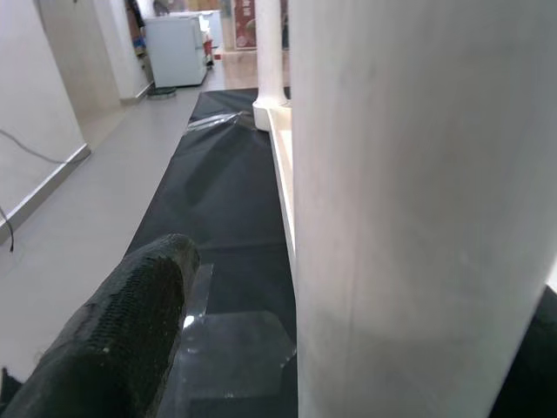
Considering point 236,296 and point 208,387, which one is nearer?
point 208,387

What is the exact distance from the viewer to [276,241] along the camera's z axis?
27.3cm

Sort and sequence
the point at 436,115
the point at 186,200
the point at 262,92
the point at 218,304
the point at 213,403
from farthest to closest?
the point at 262,92 > the point at 186,200 > the point at 218,304 > the point at 213,403 > the point at 436,115

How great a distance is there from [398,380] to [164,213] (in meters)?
0.28

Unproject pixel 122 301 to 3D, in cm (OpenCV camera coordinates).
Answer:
(-3.1, 1.7, 6.6)

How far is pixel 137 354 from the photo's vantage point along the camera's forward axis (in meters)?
0.06

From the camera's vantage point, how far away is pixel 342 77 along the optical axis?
54mm

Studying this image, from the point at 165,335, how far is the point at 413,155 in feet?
0.19

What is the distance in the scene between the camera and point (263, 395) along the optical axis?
0.17 metres

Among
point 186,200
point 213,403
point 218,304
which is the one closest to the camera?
point 213,403

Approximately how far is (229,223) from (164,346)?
230 mm

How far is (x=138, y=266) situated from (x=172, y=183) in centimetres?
30.5

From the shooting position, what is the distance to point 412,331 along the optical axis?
60 millimetres

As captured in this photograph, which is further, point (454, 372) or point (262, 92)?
point (262, 92)

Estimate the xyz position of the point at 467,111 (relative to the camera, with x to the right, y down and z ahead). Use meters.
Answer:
(0.025, -0.014, 0.049)

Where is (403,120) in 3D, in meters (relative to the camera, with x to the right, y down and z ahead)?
(0.017, -0.014, 0.052)

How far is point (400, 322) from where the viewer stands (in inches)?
2.38

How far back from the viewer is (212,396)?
171 mm

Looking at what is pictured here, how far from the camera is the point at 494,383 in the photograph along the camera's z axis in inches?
2.52

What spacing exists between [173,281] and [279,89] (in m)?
0.46

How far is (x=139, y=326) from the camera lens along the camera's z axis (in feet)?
0.21

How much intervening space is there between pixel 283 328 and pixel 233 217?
0.423ft

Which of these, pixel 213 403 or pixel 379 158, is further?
pixel 213 403
